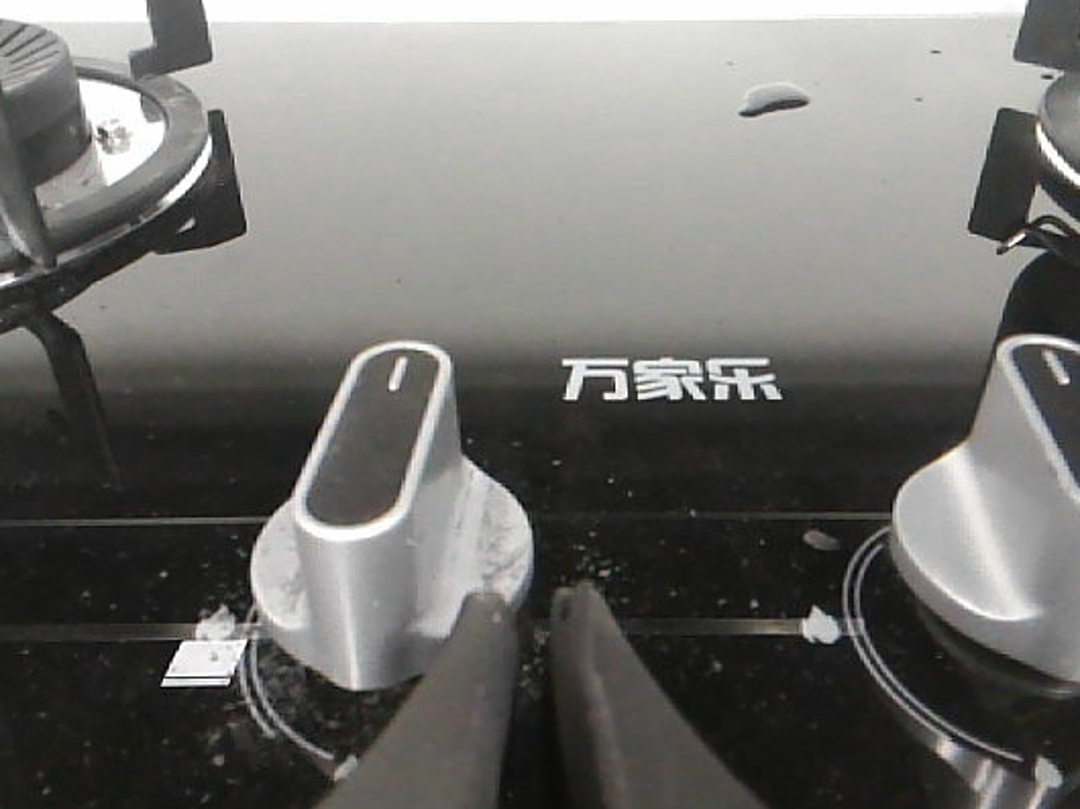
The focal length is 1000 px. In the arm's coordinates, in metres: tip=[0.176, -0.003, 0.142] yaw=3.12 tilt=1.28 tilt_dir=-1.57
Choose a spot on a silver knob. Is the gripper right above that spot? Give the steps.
Silver knob: pixel (382, 514)
Where the gripper would land: (531, 664)
Offset right in the image ≈ -0.018 m
Offset up in the image ≈ 0.017 m
Image right, in the arm's axes = (cos(yaw), sin(yaw)) = (cos(3.12), sin(3.12)) = (-1.000, 0.022)
Image up, in the arm's axes = (-sin(yaw), cos(yaw)) = (-0.022, -1.000)
Move = offset right × image right + offset up × image up = -0.018 × (-1.000, 0.022) + 0.017 × (-0.022, -1.000) = (0.018, -0.017) m
Goal = tip + move = (0.176, -0.003) + (0.018, -0.017) = (0.194, -0.020) m
Distance to move = √(0.018² + (-0.017)²) = 0.025 m
Lined up (within 0.02 m)? 0.025 ≥ 0.02, so no
